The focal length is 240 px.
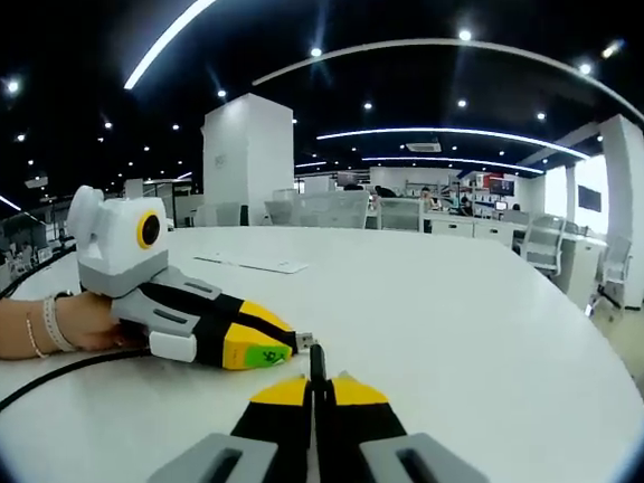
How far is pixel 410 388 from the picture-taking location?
0.384 feet

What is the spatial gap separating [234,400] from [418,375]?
4.70 inches

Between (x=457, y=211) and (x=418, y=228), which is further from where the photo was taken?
(x=457, y=211)

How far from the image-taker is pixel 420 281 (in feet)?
1.036

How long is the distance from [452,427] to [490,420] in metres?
0.026

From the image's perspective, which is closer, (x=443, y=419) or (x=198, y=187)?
(x=443, y=419)

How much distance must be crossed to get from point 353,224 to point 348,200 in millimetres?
113

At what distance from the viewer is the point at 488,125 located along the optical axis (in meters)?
3.585

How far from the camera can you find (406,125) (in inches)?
176.06

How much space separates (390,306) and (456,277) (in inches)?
6.24

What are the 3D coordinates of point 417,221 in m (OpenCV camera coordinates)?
(0.849, -0.187, 1.977)

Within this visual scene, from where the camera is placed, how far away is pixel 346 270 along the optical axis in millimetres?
381

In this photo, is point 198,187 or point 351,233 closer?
point 351,233

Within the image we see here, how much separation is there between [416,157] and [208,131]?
14.899 ft

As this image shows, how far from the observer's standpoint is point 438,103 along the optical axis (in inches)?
130.31

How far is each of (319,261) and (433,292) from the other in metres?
0.227

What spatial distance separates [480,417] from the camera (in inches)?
3.16

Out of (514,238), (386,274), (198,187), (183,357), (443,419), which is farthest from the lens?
(198,187)

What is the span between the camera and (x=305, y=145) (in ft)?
17.833

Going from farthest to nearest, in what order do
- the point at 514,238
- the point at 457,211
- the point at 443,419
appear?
the point at 457,211 > the point at 514,238 > the point at 443,419

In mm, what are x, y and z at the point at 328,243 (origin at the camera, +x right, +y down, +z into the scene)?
(17, 5, 638)

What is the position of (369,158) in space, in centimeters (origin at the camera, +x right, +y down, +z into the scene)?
(114.4, -203.2, 538.7)

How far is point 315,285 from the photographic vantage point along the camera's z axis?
309mm
